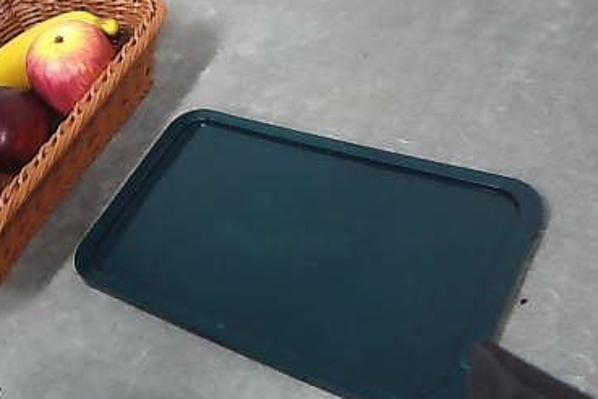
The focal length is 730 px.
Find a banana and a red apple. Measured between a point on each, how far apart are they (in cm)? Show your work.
Banana: at (5, 67), depth: about 58.5 cm
Red apple: at (75, 51), depth: about 53.9 cm
Difference across the image: about 6.3 cm
Depth difference = 58.5 - 53.9 = 4.6 cm
Distance = sqrt(difference across the image^2 + depth difference^2) = sqrt(6.3^2 + 4.6^2) = 7.8 cm
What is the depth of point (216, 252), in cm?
47.4
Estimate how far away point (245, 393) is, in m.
0.408
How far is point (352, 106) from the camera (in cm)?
52.7
